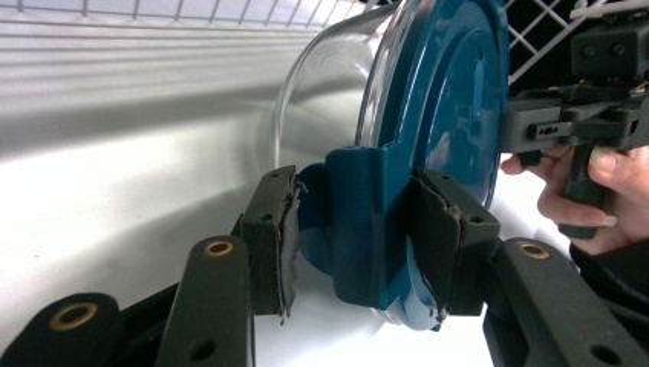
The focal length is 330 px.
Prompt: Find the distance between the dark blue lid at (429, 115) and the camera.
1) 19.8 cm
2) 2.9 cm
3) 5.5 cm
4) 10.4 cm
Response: 4) 10.4 cm

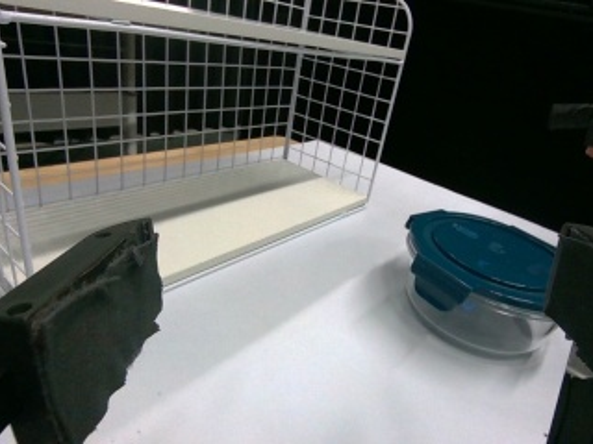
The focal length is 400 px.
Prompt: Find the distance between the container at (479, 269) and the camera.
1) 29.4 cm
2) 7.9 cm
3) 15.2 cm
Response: 1) 29.4 cm

